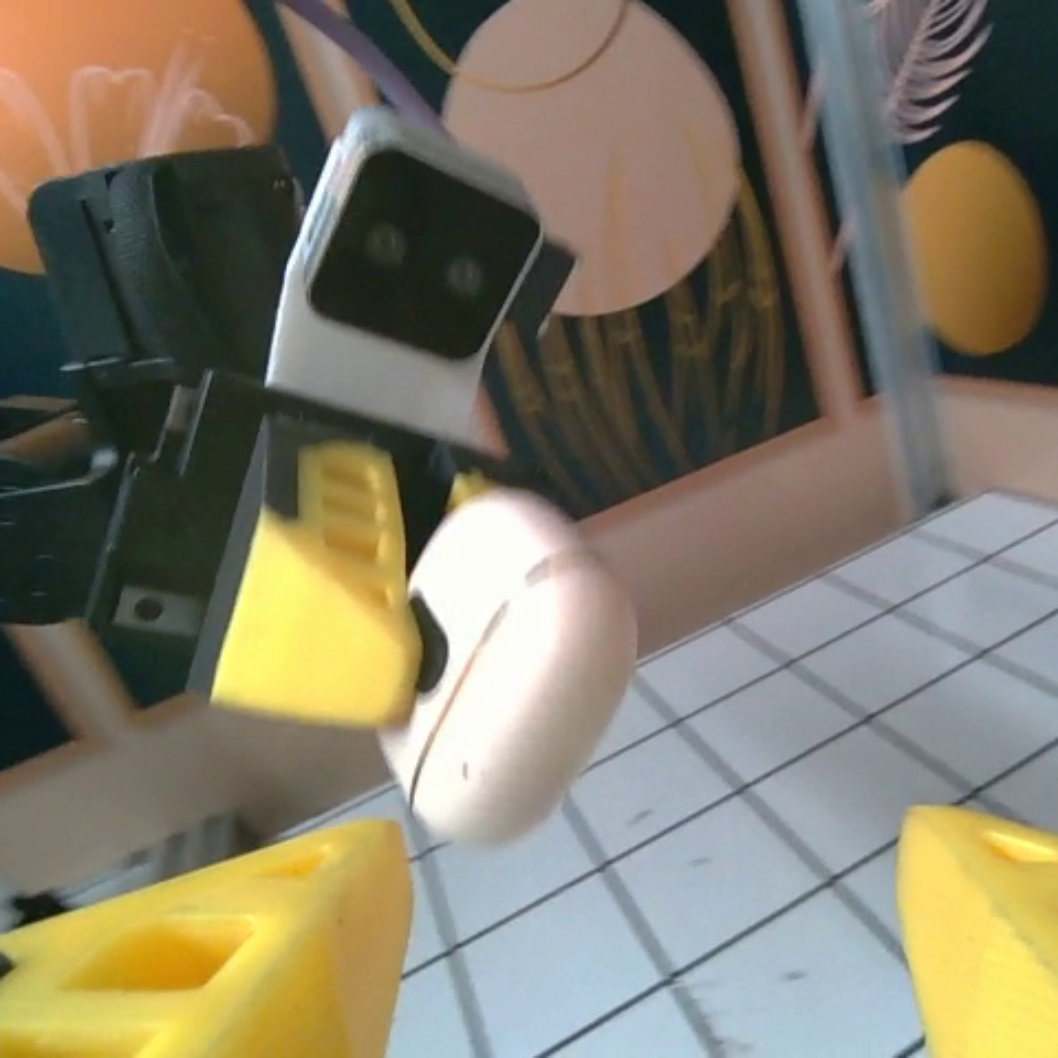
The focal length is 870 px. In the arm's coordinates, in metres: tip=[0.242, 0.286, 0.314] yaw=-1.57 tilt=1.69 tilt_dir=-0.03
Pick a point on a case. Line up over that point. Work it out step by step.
Case: at (523, 662)
Where the gripper would land: below the image
Error right in the image ≈ -0.014 m
Error up in the image ≈ 0.032 m
Image right, in the arm's axes = (cos(yaw), sin(yaw)) = (cos(-1.57), sin(-1.57)) = (0.001, -1.000)
Image up, in the arm's axes = (-sin(yaw), cos(yaw)) = (1.000, 0.001)
Move = error right × image right + error up × image up = -0.014 × (0.001, -1.000) + 0.032 × (1.000, 0.001) = (0.032, 0.014) m
New position = tip + move = (0.242, 0.286) + (0.032, 0.014) = (0.274, 0.300) m
Distance to move = √(0.032² + 0.014²) = 0.035 m
Lined up before the move (within 0.02 m)? 0.035 ≥ 0.02, so no
